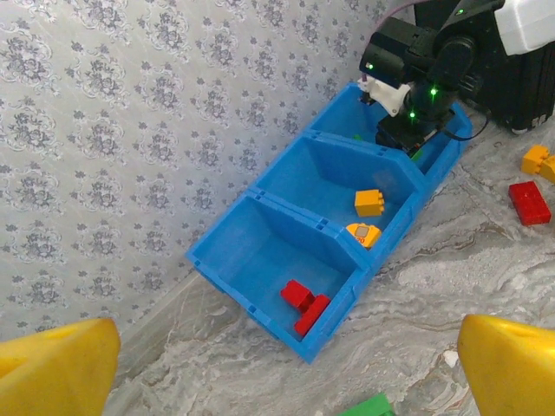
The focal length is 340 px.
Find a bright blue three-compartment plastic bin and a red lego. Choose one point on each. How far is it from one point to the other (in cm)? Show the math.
Bright blue three-compartment plastic bin: at (282, 233), depth ≈ 59.6 cm
Red lego: at (532, 210), depth ≈ 46.8 cm
Difference in the image plane ≈ 35.1 cm
Depth difference = 59.6 - 46.8 = 12.8 cm
Total distance = √(difference in the image plane² + depth difference²) = √(35.1² + 12.8²) = 37.4 cm
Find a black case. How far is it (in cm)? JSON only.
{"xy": [517, 91], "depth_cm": 51.2}
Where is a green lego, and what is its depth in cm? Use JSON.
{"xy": [376, 403], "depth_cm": 38.2}
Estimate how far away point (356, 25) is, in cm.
68.3
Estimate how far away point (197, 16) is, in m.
0.505
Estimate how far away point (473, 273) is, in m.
0.463
